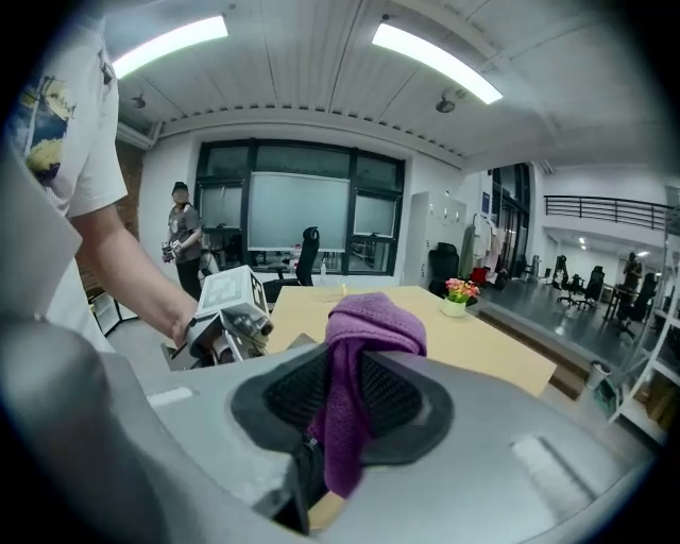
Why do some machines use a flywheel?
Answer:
A flywheel stores rotational energy and smooths out changes in speed.
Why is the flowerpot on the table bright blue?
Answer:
It isn't blue; the flowerpot on the table is a pale yellow-green.
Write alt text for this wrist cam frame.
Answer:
A gripper holds a purple cloth over a light-coloured table in a large room with office chairs, while a person in a white T-shirt stands at the left.
between the point at column 372, row 318 and the surface at column 473, row 222 which is further from camera
Answer:
the surface at column 473, row 222
Is the surface at column 438, row 344 less than 0.4 meters out from the lens?
Answer:
no
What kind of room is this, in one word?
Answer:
Office
